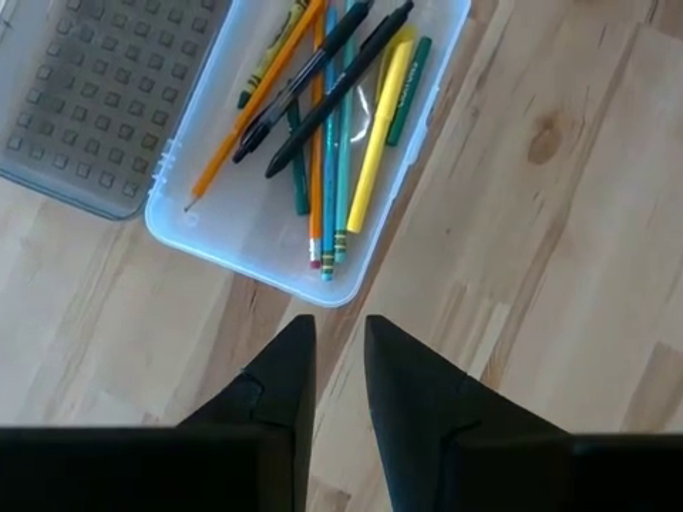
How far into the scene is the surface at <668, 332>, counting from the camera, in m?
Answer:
0.32 m
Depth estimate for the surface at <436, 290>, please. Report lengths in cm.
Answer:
31 cm
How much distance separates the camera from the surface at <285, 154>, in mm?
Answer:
294 mm
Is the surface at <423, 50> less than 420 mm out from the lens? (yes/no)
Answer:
yes
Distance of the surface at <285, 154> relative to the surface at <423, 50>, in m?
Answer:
0.11 m
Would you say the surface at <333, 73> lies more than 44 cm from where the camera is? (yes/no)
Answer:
no
